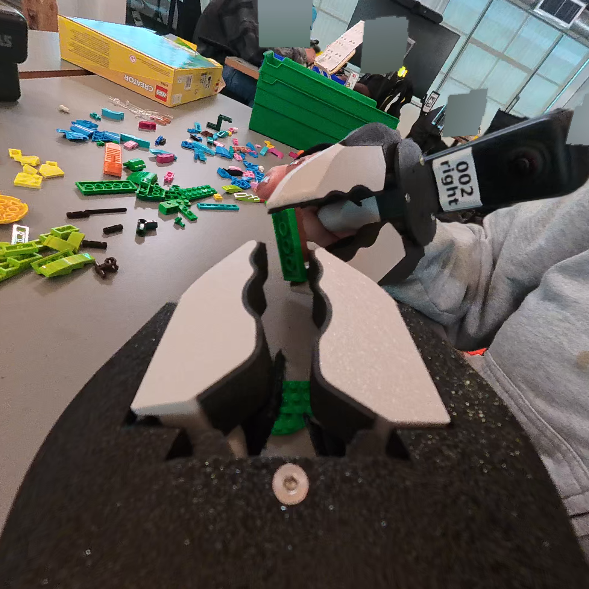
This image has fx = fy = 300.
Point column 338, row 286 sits 10.2 centimetres from the camera.
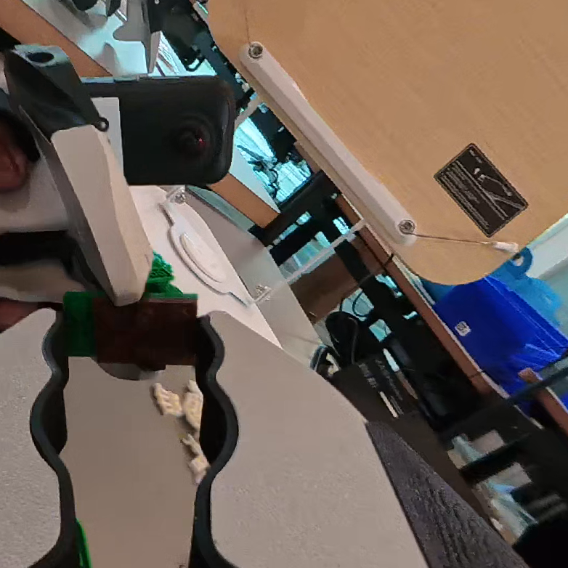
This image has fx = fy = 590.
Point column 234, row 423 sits 9.3 centimetres from the camera.
